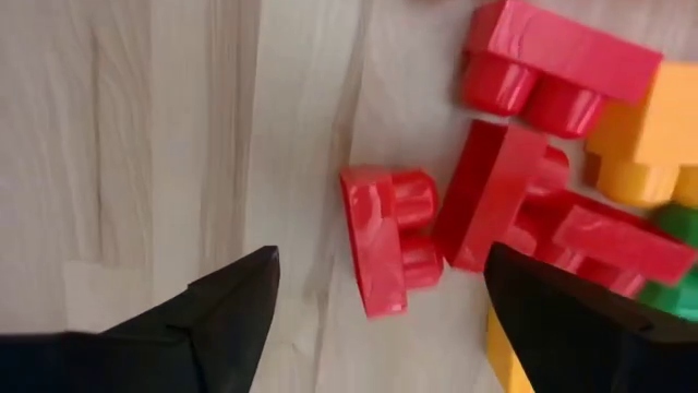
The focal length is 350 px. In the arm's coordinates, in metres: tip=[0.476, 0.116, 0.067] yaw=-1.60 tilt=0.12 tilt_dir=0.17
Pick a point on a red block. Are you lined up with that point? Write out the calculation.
Red block: pixel (389, 237)
Spot straight below the gripper: (378, 220)
Offset right in the image ≈ 0.005 m
Offset up in the image ≈ -0.008 m
Image right, in the arm's axes = (cos(yaw), sin(yaw)) = (cos(-1.60), sin(-1.60)) = (-0.029, -1.000)
Image up, in the arm's axes = (-sin(yaw), cos(yaw)) = (1.000, -0.029)
Move = offset right × image right + offset up × image up = 0.005 × (-0.029, -1.000) + (-0.008) × (1.000, -0.029) = (-0.008, -0.005) m
New position = tip + move = (0.476, 0.116) + (-0.008, -0.005) = (0.468, 0.111) m
Distance to move = √((-0.008)² + (-0.005)²) = 0.009 m
Lined up (within 0.02 m)? 0.009 < 0.02, so yes
